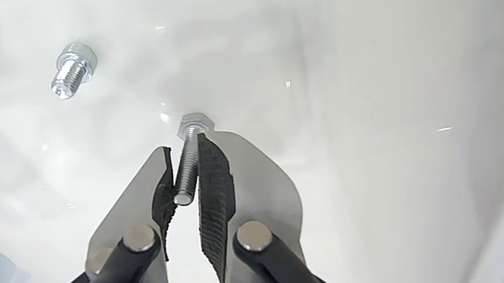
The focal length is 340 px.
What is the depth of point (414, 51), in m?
0.118
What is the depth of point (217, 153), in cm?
11.6
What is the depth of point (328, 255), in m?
0.224
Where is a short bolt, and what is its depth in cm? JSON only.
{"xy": [70, 70], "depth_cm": 12.0}
